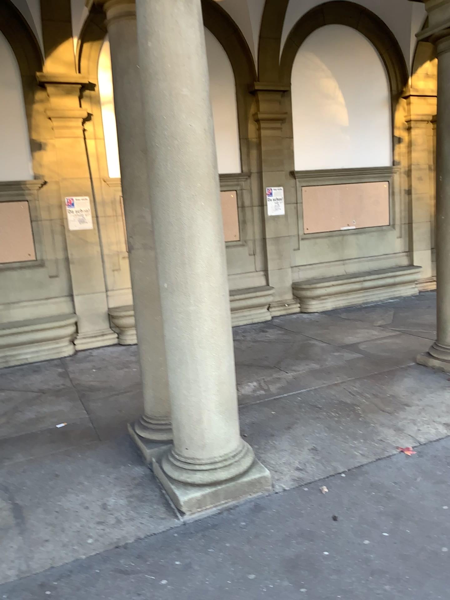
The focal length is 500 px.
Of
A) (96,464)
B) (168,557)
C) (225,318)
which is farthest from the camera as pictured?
(96,464)

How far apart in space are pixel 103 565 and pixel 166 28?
8.87 feet

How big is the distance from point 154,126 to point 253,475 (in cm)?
206

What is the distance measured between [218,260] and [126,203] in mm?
926

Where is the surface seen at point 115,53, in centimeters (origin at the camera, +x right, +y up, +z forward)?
(-71, 155, 321)

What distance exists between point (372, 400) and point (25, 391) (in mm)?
3220

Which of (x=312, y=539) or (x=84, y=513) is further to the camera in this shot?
(x=84, y=513)

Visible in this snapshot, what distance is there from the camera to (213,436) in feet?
9.51

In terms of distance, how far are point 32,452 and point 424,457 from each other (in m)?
2.74

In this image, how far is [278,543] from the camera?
8.14ft

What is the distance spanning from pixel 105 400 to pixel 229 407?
1.96 m

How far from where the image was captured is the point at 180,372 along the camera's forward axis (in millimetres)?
2840

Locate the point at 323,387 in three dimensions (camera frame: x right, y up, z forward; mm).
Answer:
(908, -852, 4539)

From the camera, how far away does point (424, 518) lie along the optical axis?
2590mm

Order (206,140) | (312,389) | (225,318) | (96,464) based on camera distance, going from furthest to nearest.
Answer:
(312,389) > (96,464) > (225,318) > (206,140)

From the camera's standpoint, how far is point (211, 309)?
111 inches

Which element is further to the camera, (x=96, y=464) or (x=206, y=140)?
(x=96, y=464)

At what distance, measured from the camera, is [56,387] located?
4953 mm

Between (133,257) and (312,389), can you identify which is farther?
(312,389)

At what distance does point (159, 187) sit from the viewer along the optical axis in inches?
106

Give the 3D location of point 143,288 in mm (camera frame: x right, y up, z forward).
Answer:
(-549, 35, 3367)

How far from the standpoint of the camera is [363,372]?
4789mm

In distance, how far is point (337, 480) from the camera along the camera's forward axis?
3008 millimetres
